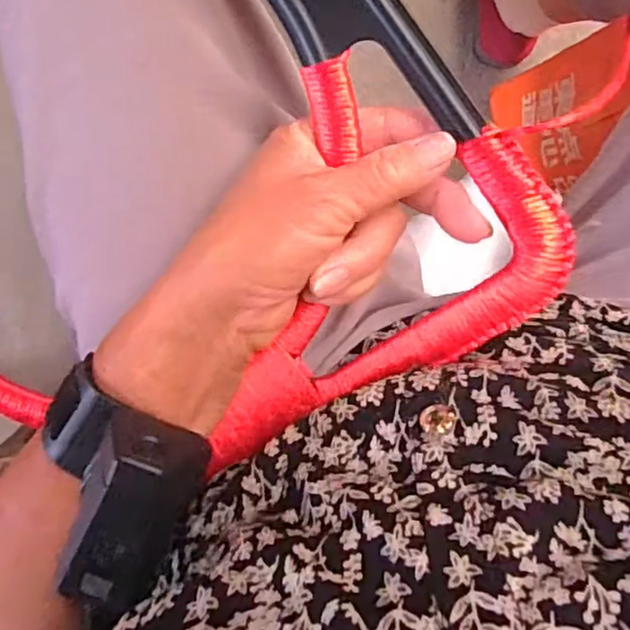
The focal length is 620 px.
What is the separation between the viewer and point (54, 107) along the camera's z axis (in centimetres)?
27.2

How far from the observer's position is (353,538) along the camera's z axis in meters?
0.210

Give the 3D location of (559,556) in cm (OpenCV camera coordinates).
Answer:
(6.8, 6.5, 19.0)

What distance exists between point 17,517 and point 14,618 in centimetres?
3.6

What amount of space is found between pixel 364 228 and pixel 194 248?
0.071 m

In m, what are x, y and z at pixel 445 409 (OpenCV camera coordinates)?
(0.047, 0.031, 0.237)

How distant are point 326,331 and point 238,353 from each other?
0.195ft

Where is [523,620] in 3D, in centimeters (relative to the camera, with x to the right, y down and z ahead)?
(5.2, 7.4, 17.3)

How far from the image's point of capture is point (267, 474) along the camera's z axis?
0.264 meters

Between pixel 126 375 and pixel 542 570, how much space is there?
0.162 metres

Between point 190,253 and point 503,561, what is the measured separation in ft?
0.509

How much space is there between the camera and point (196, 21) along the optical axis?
26.8 centimetres

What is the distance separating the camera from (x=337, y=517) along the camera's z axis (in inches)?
8.72

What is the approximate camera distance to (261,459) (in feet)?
0.875

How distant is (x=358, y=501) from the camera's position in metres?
0.216

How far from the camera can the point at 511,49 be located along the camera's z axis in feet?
2.117

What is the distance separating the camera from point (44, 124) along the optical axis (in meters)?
0.274
